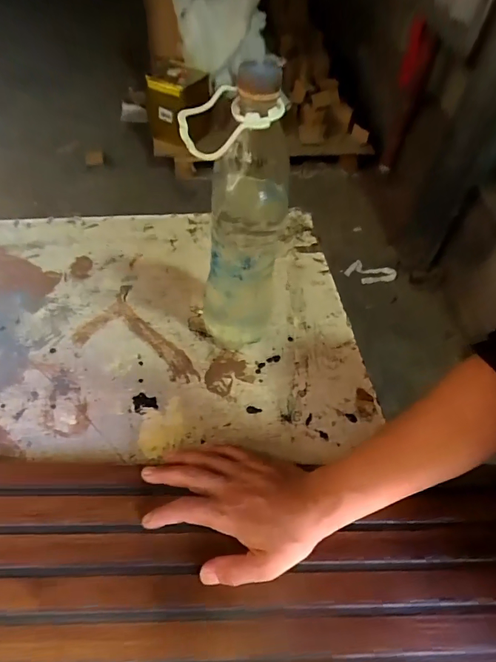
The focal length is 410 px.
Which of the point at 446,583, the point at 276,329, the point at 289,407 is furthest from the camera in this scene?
the point at 276,329

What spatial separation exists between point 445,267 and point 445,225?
185 mm

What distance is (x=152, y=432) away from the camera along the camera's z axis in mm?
431

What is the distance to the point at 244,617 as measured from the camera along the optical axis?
325 mm

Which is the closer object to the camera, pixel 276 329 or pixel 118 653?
pixel 118 653

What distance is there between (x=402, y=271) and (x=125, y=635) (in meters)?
1.880

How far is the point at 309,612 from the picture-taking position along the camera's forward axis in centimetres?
33.1

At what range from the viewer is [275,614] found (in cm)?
32.7

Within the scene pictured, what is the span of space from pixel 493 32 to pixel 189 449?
1762mm

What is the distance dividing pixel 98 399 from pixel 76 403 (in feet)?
0.076

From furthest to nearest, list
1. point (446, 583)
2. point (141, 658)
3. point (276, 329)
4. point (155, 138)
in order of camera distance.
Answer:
point (155, 138) → point (276, 329) → point (446, 583) → point (141, 658)

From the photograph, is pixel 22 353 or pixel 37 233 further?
pixel 37 233

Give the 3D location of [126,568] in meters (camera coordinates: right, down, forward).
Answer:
(-0.101, 0.197, 0.341)

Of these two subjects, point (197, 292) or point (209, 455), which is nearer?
point (209, 455)

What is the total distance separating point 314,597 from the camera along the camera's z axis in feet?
1.109

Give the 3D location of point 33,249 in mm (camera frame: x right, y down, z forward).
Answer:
(-300, -114, 576)

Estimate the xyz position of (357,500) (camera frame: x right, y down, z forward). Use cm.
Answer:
(9.0, 13.9, 33.7)

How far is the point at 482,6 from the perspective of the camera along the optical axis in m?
1.430

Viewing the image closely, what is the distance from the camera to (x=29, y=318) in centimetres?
50.2

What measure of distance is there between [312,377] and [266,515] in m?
0.189

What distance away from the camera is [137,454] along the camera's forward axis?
0.415 meters

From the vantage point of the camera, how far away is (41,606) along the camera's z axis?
1.060 feet

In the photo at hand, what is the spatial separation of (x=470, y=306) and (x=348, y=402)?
4.985 ft
